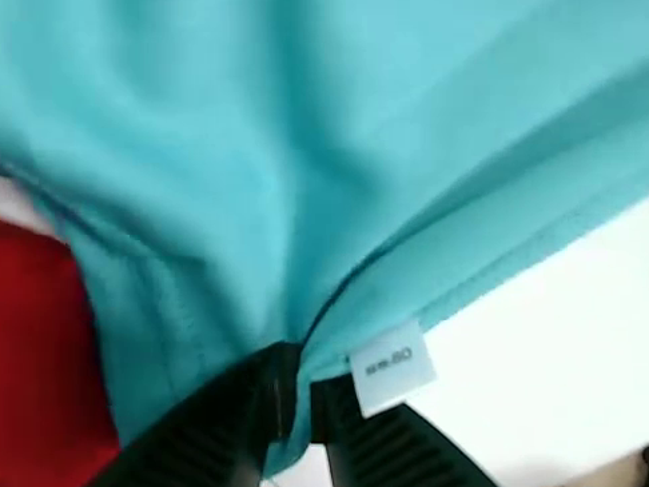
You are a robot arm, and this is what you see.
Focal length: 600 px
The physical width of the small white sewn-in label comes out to 15 mm.
